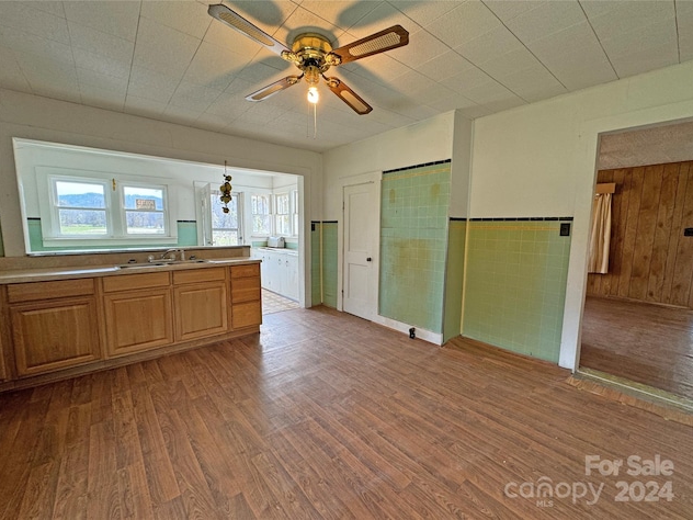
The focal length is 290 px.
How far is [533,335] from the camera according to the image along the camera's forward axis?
291 cm

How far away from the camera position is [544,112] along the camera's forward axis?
8.96 ft

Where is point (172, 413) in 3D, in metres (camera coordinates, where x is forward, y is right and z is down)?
(2.07, -1.23, 1.08)

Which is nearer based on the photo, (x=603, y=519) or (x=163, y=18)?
(x=603, y=519)

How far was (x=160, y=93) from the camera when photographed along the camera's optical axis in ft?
8.59

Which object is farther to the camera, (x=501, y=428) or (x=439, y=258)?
(x=439, y=258)

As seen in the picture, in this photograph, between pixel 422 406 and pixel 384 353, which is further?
pixel 384 353

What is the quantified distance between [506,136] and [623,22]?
1.35 meters

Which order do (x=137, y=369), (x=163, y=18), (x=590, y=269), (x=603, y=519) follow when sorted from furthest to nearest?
(x=590, y=269) > (x=137, y=369) > (x=163, y=18) > (x=603, y=519)

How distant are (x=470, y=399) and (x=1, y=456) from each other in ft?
9.71

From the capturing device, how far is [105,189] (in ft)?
16.0

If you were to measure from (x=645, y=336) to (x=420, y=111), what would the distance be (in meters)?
3.75

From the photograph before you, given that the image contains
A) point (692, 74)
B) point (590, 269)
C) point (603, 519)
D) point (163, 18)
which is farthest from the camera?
point (590, 269)

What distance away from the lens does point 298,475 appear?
1.57 metres

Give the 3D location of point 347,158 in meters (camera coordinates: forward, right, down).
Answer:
(4.30, 0.01, -1.49)

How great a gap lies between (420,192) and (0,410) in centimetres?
399

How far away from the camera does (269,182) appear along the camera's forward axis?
644 cm

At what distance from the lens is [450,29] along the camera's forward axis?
5.70 ft

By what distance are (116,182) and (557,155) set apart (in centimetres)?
624

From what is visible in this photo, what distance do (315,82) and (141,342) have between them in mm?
2774

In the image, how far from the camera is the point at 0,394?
2.26m

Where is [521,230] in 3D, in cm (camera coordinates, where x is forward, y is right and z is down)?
(295, 177, -29)

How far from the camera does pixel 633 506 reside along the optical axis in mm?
1393
